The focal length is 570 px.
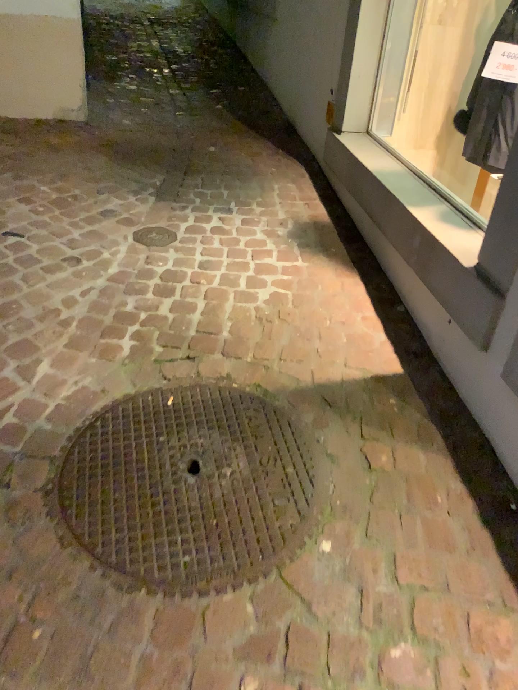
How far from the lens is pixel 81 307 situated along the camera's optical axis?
82.4 inches

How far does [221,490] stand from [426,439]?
0.62 meters

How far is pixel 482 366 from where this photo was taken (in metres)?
1.69

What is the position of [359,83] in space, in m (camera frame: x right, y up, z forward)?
(0.51, 1.29, 2.90)

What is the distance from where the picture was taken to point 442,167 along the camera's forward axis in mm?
3344

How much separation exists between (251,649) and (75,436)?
2.50ft

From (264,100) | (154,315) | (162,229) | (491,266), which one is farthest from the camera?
(264,100)

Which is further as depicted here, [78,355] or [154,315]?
[154,315]

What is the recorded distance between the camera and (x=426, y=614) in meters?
1.25

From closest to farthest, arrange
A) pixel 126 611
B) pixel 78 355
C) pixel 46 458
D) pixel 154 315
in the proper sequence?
pixel 126 611 < pixel 46 458 < pixel 78 355 < pixel 154 315

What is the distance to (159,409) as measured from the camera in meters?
1.73

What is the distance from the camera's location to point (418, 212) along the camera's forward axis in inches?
82.0

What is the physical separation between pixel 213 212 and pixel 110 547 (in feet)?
6.14

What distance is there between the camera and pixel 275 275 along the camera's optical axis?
2.39 metres

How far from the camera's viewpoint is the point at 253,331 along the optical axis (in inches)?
81.5

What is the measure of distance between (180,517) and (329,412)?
1.89 feet

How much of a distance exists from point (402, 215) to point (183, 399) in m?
1.10

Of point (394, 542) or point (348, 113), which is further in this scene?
point (348, 113)

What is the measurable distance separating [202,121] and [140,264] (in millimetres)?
2114

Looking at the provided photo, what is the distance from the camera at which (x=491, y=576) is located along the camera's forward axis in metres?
1.34

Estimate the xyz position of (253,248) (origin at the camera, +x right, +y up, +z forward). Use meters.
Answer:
(-0.02, 0.40, 2.57)

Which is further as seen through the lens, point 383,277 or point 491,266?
point 383,277

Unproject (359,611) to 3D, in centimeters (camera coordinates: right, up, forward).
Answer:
(22, -60, 124)
